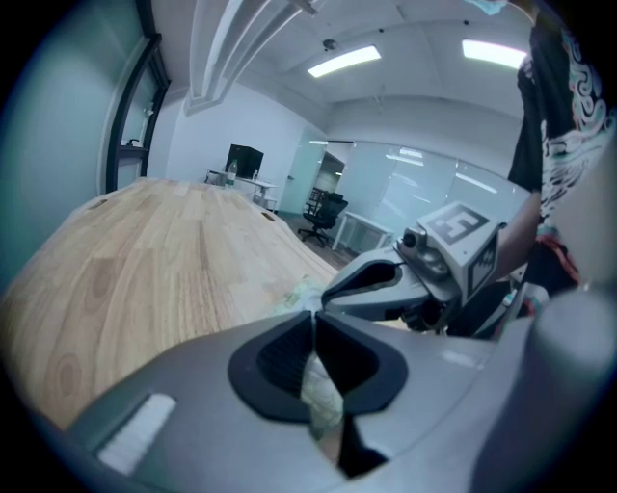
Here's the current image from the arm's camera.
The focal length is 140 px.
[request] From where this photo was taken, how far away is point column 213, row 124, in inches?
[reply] Roughly 77.1 inches.
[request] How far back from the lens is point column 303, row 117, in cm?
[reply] Roughly 299.0 centimetres.
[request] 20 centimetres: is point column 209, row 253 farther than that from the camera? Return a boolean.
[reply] True
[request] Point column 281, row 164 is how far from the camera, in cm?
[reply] Roughly 326.0 centimetres.
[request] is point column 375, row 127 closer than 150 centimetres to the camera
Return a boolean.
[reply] False
